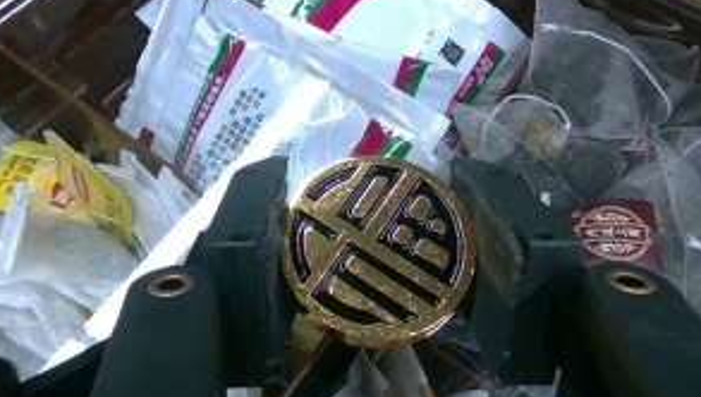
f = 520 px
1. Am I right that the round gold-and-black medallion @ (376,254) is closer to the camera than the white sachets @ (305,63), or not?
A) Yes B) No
A) Yes
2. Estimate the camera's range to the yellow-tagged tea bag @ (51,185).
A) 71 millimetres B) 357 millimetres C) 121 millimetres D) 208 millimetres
C) 121 millimetres
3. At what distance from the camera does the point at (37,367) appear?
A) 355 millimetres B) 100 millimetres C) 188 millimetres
B) 100 millimetres
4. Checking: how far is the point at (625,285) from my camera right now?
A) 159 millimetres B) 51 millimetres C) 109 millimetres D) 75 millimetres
D) 75 millimetres
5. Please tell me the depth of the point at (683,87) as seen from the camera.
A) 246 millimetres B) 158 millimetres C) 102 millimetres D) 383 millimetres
B) 158 millimetres
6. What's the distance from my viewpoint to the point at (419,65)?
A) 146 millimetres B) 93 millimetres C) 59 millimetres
A) 146 millimetres
